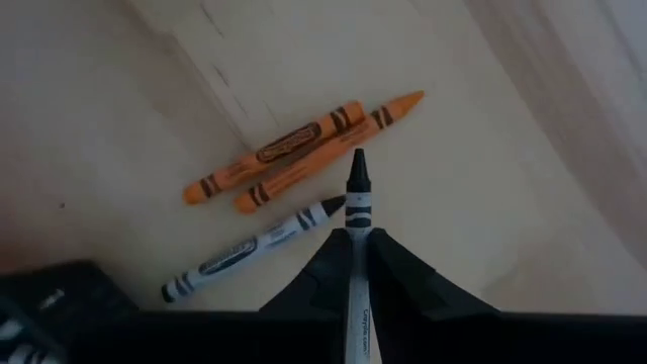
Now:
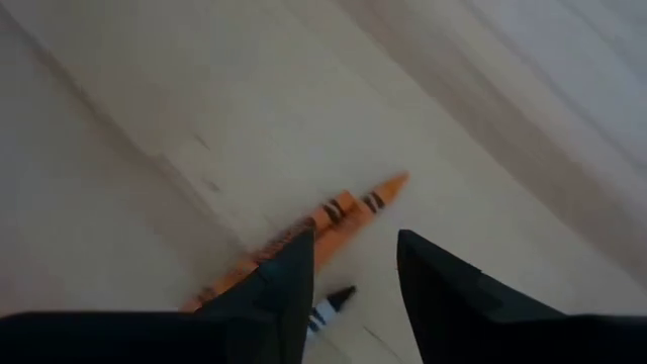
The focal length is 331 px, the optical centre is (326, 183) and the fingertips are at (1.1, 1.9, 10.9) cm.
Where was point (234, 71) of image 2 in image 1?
out of view
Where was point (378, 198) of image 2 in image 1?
[388, 114]
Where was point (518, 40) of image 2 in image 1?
out of view
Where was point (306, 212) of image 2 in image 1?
[313, 117]
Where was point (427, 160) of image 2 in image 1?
[446, 82]
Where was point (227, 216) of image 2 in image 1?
[234, 110]
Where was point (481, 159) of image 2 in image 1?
[503, 89]
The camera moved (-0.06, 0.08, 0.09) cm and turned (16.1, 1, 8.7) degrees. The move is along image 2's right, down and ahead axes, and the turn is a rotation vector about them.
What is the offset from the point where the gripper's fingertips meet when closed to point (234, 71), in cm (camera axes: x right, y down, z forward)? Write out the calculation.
Match in image 1: out of view, so can't triangulate
Depth ≈ 15.4 cm
Right of the camera = (x - centre x) * depth / focal length = (234 - 326) * 15.4 / 331 = -4.3 cm
Down from the camera = (y - centre y) * depth / focal length = (71 - 183) * 15.4 / 331 = -5.2 cm
From the fingertips = (right, down, depth) - fingertips = (-4.3, -5.2, 15.4) - (1.1, 1.9, 10.9) = (-5.4, -7.1, 4.5) cm
If I closed now, would that point be between the fingertips? no
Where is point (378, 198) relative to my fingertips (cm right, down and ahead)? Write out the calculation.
Match in image 1: (388, 114)
Lens distortion: small
Corrected for the turn = (388, 114) rotated by (-16.1, -1, -8.7) degrees = (377, 200)
Disparity in y = 200 - 198 = 2 px, too small to triangulate
Depth ≈ 14.7 cm
Right of the camera = (x - centre x) * depth / focal length = (378 - 326) * 14.7 / 331 = 2.3 cm
Down from the camera = (y - centre y) * depth / focal length = (198 - 183) * 14.7 / 331 = 0.7 cm
From the fingertips = (right, down, depth) - fingertips = (2.3, 0.7, 14.7) - (1.1, 1.9, 10.9) = (1.2, -1.2, 3.8) cm
If I closed now, would that point be between the fingertips? no
